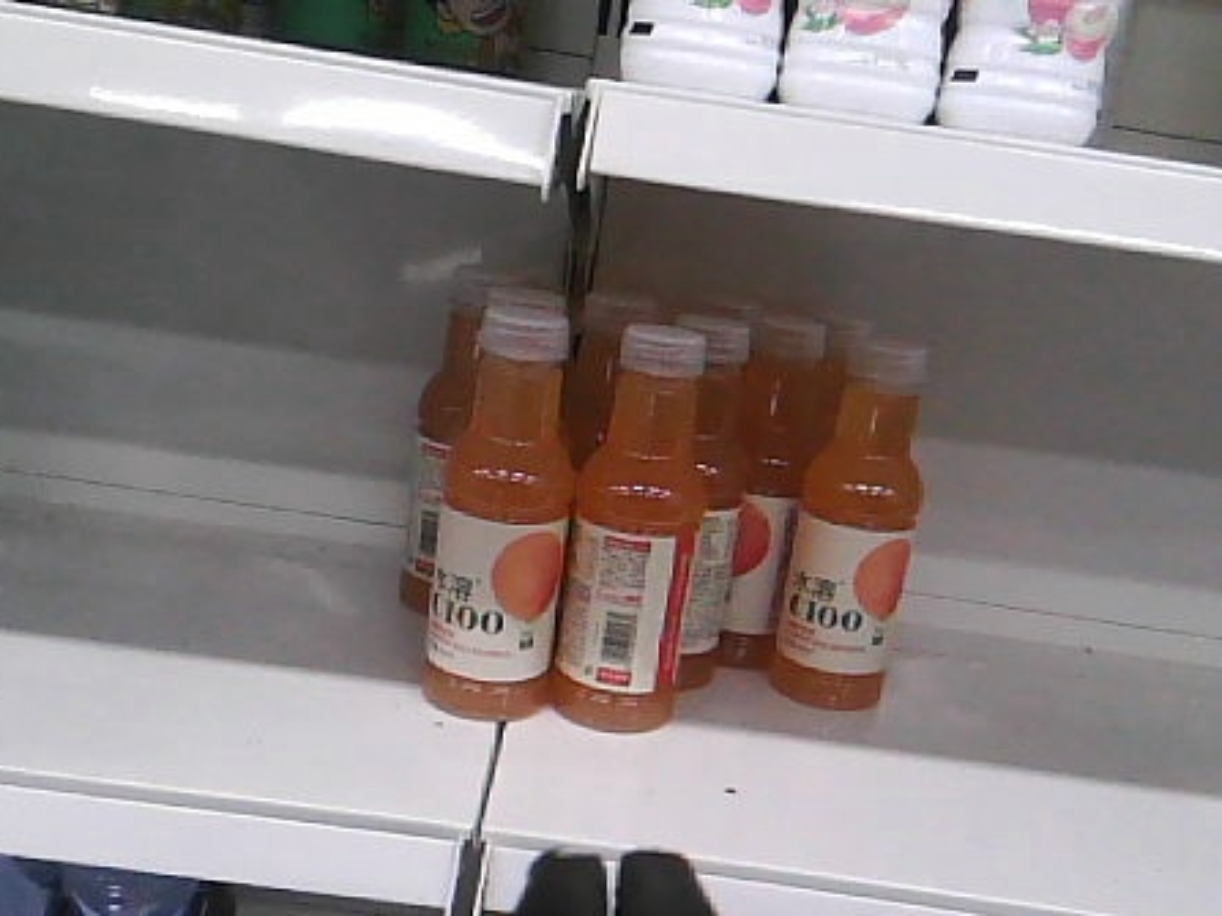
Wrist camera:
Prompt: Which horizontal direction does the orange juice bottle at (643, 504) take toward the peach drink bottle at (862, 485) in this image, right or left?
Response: right

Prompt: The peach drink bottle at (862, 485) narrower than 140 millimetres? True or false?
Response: true

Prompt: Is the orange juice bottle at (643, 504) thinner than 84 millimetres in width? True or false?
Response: true

